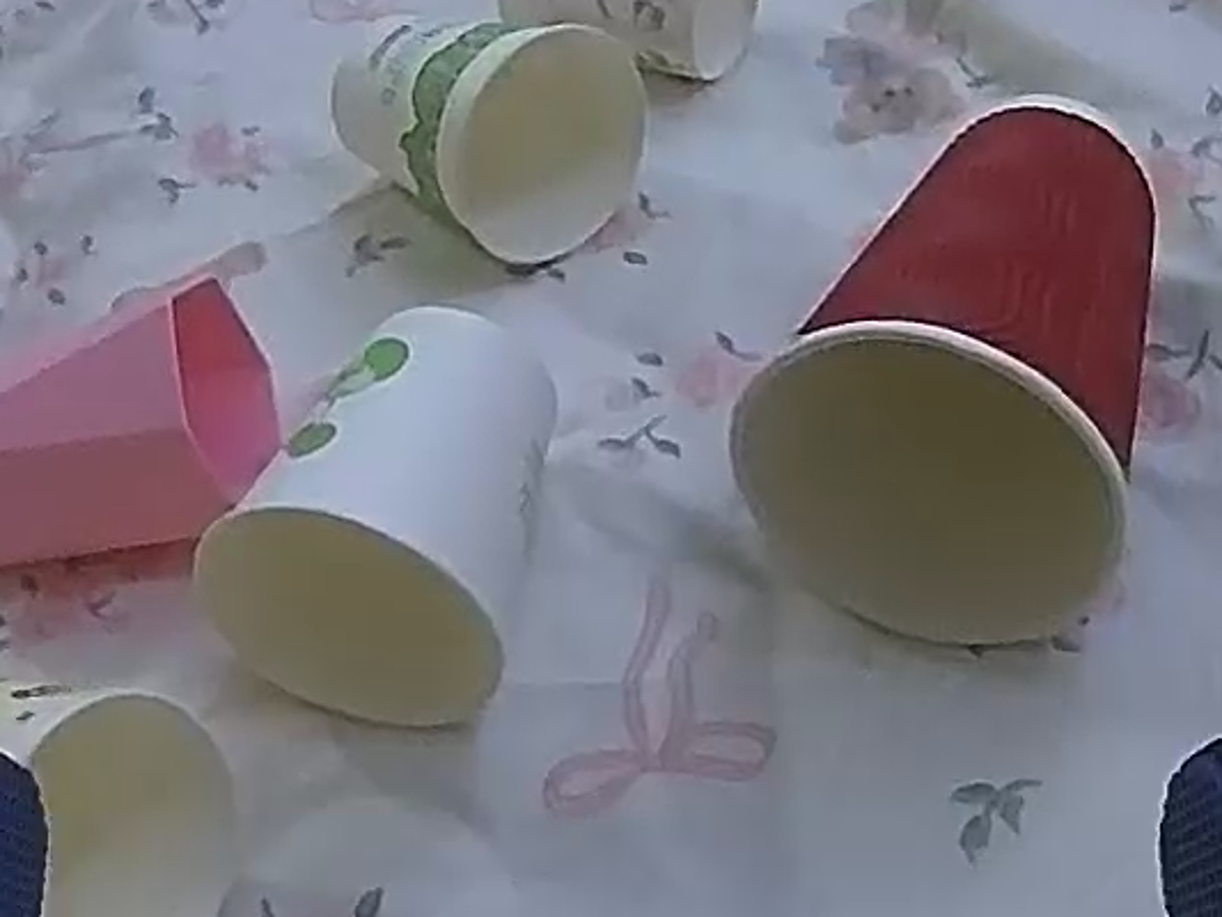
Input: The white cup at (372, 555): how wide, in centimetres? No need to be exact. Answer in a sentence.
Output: The white cup at (372, 555) is roughly 6 centimetres across.
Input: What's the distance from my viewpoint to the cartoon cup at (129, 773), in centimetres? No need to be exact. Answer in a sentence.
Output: From where the picture was taken, the cartoon cup at (129, 773) is about 27 centimetres away.
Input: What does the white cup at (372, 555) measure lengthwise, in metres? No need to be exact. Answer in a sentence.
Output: In the real world, the longest dimension of the white cup at (372, 555) is about 0.10 metres.
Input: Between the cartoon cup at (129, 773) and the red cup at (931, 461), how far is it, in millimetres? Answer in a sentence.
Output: The segment joining the red cup at (931, 461) and the cartoon cup at (129, 773) has a length of 177 millimetres.
